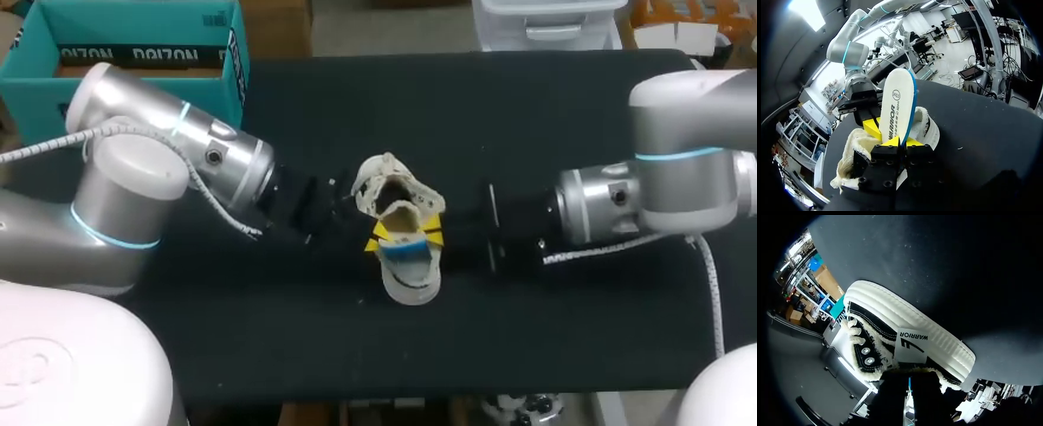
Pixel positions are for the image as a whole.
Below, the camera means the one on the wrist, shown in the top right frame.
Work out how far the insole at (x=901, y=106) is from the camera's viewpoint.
About 9.7 cm from the camera.
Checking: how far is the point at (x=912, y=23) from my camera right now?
The depth is 384.9 cm.
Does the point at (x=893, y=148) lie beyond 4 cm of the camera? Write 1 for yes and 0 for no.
1
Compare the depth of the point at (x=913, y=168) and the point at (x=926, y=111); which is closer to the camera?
I'd say the point at (x=913, y=168).
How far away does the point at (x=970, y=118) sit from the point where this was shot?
Maybe 13.2 cm.
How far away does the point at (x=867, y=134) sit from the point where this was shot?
The camera is 14.1 cm from the point at (x=867, y=134).
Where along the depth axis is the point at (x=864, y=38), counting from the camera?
It's about 347.6 cm away.
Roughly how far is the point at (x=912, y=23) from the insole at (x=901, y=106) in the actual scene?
I'd say 595.2 cm.
